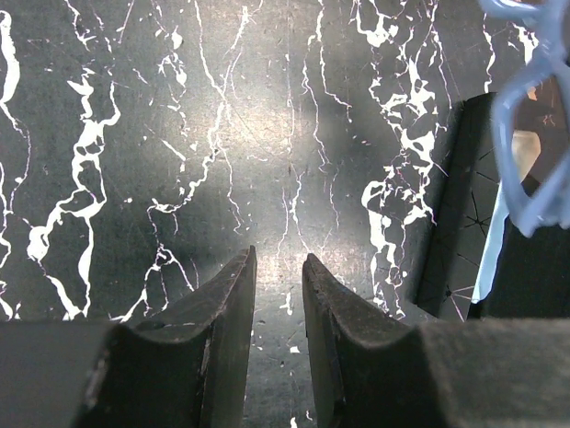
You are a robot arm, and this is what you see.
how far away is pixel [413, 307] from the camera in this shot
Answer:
27.5 cm
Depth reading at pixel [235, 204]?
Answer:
23.6 cm
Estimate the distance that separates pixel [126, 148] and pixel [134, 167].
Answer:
1.2 cm
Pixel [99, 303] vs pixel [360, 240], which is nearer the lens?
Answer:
pixel [99, 303]
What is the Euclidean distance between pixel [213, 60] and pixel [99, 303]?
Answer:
16.8 cm
